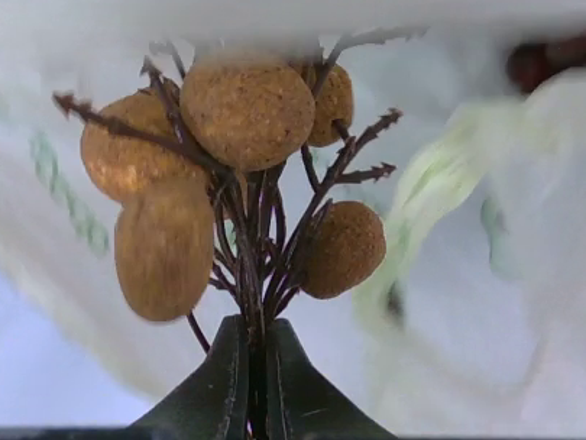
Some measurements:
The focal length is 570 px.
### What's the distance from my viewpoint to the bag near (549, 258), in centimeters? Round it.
It's roughly 34cm from the lens.

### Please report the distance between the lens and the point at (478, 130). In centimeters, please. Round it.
The point at (478, 130) sits about 31cm away.

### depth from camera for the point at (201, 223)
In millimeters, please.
Estimated at 100mm.

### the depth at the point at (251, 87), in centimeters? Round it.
The depth is 10cm.

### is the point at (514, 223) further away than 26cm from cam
yes

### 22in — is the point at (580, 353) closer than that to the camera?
yes

